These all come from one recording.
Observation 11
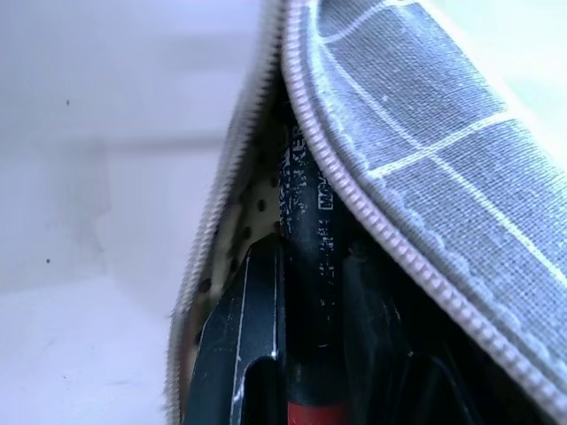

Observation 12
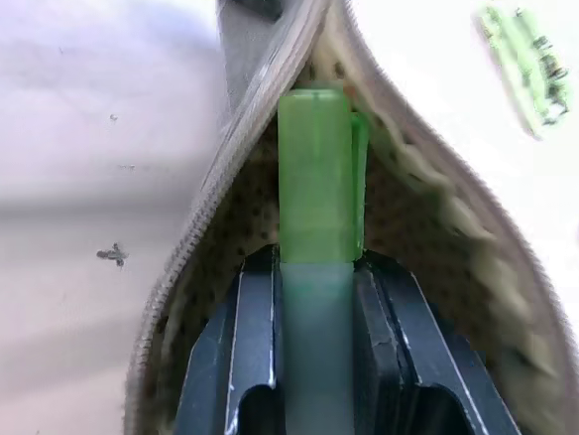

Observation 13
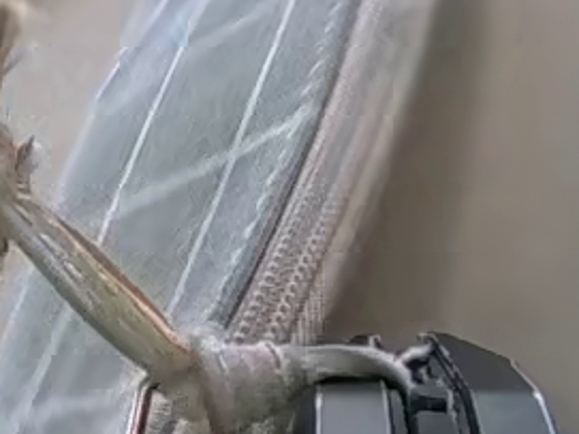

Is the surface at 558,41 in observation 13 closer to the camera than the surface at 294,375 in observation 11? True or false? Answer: False
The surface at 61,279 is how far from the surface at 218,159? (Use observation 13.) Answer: Around 0.076 m
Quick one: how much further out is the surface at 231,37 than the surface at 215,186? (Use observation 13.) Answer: Around 0.040 m
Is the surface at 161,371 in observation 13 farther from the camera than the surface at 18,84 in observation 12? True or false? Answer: False
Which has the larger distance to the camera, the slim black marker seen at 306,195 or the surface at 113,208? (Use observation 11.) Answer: The surface at 113,208
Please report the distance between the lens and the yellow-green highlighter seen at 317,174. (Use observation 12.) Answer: Around 0.081 m
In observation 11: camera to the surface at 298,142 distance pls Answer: Around 0.081 m
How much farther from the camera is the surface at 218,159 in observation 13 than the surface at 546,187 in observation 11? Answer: 0.082 m
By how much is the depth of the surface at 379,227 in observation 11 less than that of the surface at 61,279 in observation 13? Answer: 0.020 m
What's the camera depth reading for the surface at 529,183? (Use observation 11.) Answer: Around 0.074 m
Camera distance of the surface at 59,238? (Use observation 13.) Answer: Around 0.086 m
